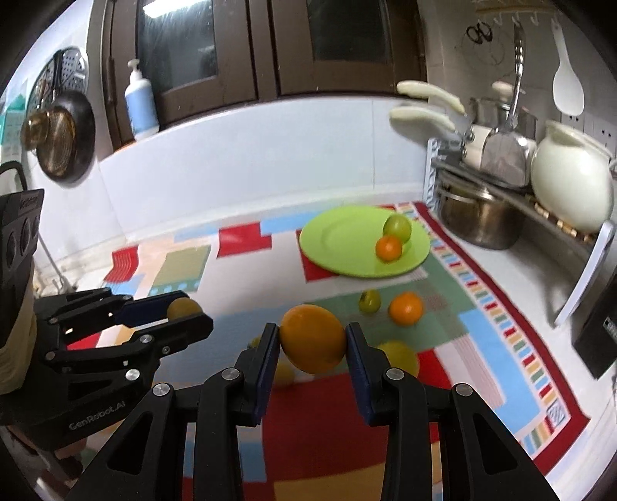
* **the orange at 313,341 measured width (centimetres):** 3
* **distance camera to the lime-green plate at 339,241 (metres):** 0.41
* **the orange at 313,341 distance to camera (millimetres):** 104
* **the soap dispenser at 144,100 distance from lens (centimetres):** 29
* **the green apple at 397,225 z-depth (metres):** 0.36
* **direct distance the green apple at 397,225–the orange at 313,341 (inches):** 12
